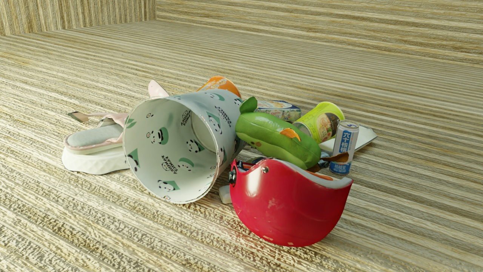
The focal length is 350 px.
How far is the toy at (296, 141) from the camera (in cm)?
74.5
